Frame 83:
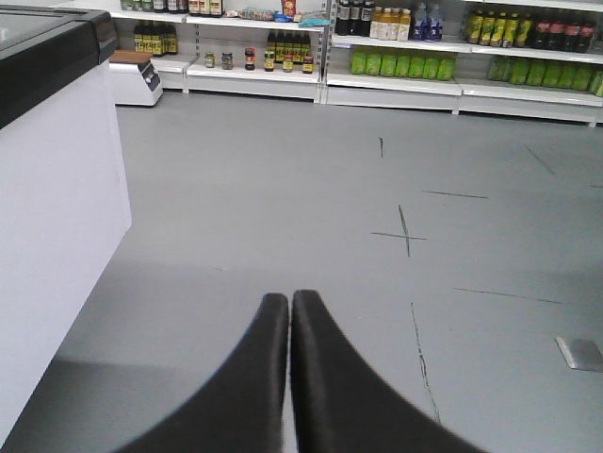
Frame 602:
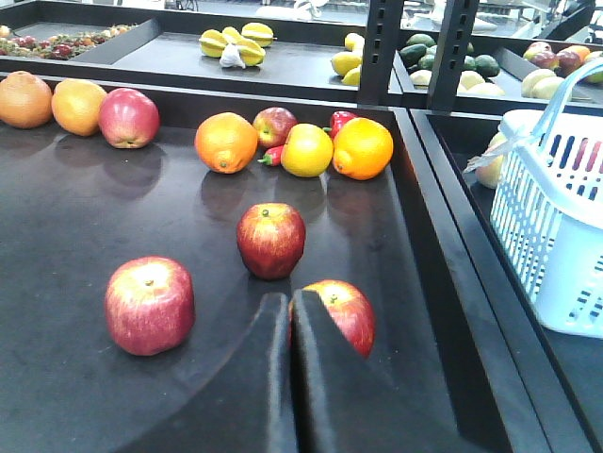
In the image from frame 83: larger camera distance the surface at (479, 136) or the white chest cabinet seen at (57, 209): the surface at (479, 136)
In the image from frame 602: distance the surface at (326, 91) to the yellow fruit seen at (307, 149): 0.30 m
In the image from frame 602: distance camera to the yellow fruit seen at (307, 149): 0.70 m
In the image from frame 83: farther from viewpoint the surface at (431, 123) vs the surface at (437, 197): the surface at (431, 123)
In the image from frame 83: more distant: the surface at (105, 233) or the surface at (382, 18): the surface at (382, 18)
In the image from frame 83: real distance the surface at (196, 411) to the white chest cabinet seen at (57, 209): 0.84 m
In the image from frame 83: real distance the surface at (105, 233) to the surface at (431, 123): 2.45 m
